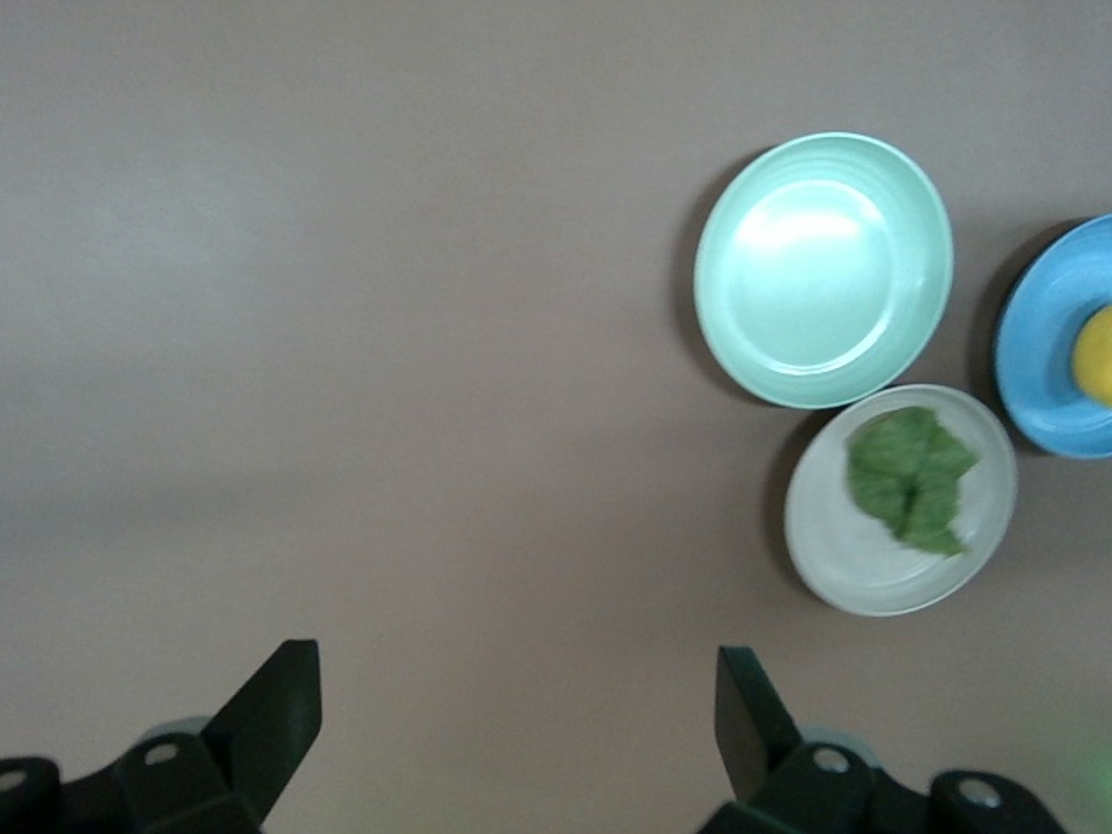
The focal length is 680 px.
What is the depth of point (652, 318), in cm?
50.7
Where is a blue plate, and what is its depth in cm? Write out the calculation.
Position in the image: (1064, 287)
Edge pixels: (1053, 244), (1053, 452)
Size in pixels = 452 - 244 = 208 px
Real size ≈ 16.9 cm
Depth = focal length × real size / size in pixels = 680 × 16.9 / 208 = 55.2 cm
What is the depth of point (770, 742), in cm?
11.4
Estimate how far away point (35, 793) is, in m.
0.095
